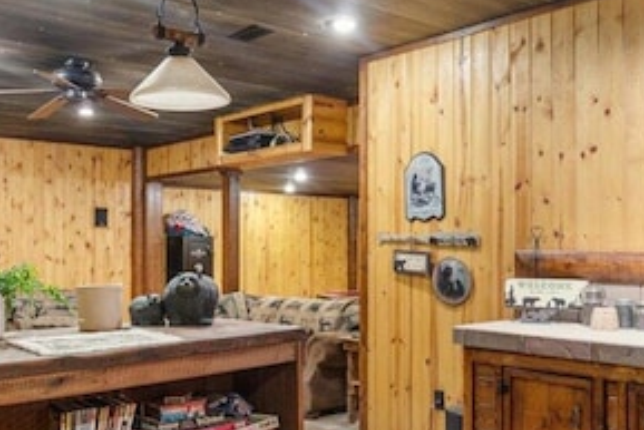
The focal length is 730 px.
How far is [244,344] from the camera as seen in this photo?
2.22 metres

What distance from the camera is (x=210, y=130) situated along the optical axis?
24.7 ft

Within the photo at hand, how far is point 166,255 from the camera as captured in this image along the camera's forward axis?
879 centimetres

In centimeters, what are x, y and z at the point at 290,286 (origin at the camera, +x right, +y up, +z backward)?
(-51, -114, -1149)

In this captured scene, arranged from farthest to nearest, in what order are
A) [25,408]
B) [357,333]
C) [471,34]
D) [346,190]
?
[346,190], [357,333], [471,34], [25,408]

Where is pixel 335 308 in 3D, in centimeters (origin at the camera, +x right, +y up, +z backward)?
(9, -73, -560)

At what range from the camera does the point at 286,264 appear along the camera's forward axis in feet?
37.7

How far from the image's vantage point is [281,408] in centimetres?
242

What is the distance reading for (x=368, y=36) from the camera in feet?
14.3

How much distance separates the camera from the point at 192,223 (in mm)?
9076

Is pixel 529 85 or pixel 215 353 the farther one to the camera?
pixel 529 85

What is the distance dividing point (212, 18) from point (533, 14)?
1.68 m

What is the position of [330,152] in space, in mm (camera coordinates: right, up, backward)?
(56, 458, -5561)

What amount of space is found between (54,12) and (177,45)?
156 cm

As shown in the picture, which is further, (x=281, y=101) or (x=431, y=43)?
(x=281, y=101)

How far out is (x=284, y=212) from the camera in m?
11.5

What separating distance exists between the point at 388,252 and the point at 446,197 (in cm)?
54

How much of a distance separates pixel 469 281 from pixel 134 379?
249 cm

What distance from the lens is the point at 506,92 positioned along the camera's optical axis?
13.2ft

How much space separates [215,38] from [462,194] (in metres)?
1.71

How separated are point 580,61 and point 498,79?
46 cm

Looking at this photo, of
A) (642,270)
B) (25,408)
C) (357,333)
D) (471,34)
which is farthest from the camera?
(357,333)

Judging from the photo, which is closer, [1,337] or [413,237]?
[1,337]
